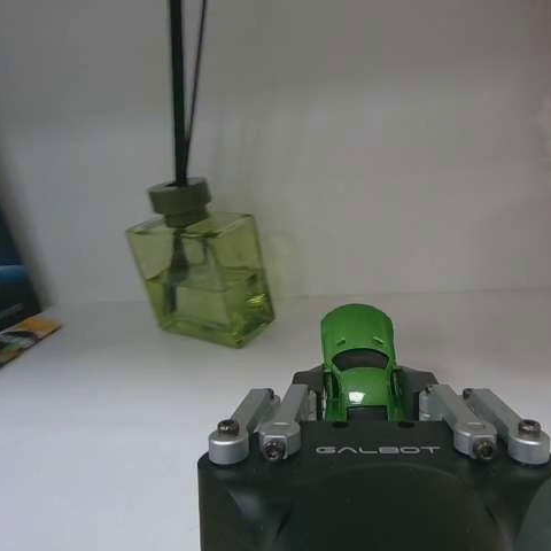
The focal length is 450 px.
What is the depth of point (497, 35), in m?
0.28
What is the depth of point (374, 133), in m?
0.32
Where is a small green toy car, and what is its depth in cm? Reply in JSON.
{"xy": [362, 370], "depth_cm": 20.8}
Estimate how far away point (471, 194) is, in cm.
32.5
